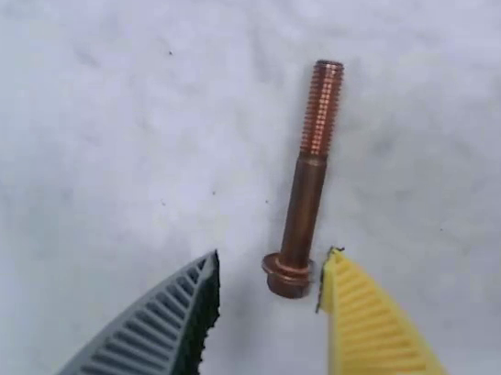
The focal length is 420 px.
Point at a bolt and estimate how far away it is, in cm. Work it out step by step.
Position in the image: (309, 163)
Opposite edges: (282, 296), (320, 61)
Apparent size = √((320 − 282)² + (296 − 61)²) = 238 px
True size ≈ 7.1 cm
Distance from the camera = focal length × true size ÷ apparent size = 420 × 7.1 ÷ 238 = 12.5 cm
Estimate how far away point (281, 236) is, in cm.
13.5
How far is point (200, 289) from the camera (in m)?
0.113
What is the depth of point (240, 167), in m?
0.128
